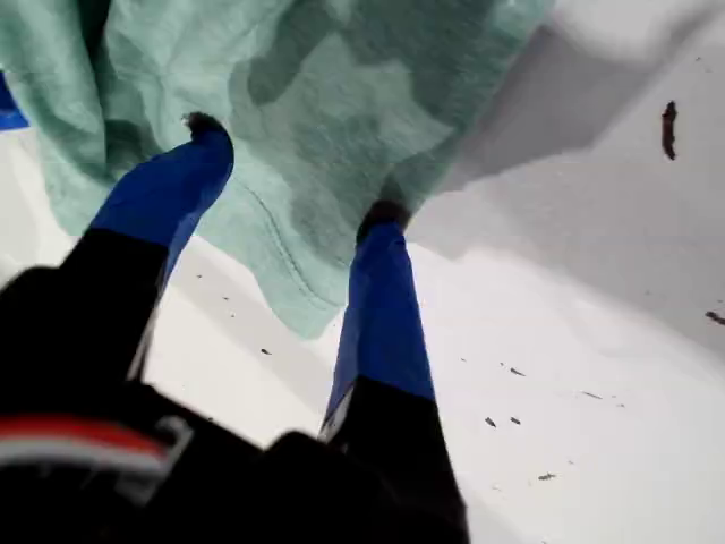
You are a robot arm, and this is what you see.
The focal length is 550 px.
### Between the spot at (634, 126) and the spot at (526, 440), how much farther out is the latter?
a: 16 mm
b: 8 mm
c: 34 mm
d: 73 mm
d

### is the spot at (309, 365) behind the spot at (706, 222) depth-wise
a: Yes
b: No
a

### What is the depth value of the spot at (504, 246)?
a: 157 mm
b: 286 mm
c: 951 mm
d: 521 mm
a

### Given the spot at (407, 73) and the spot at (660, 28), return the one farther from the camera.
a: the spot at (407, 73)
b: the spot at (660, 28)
a

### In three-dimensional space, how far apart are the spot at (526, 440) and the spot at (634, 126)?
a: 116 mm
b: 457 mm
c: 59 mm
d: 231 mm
a

